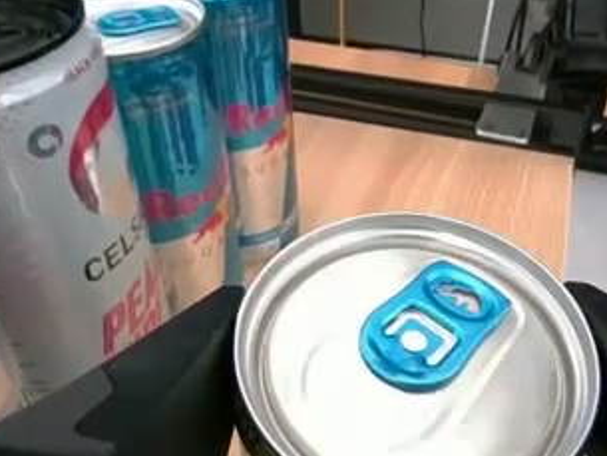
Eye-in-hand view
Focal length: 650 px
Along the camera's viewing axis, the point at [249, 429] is 8.4 cm out.
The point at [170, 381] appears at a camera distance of 7.2 cm.
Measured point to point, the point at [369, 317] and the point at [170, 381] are 3.1 cm apart.
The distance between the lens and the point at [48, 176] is 14.1 cm.
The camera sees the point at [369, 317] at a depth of 9.2 cm.
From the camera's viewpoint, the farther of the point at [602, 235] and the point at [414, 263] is the point at [602, 235].
